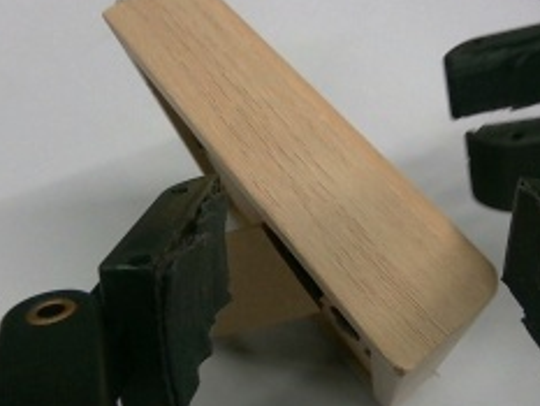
Depth-wise, of the spot at pixel x=200, y=230 and the spot at pixel x=19, y=332, the nearer is the spot at pixel x=19, y=332.
Seen from the camera, the spot at pixel x=272, y=70 lies at a depth of thirteen centimetres.
distance from the spot at pixel x=19, y=332 to the spot at pixel x=147, y=247 is roughly two centimetres
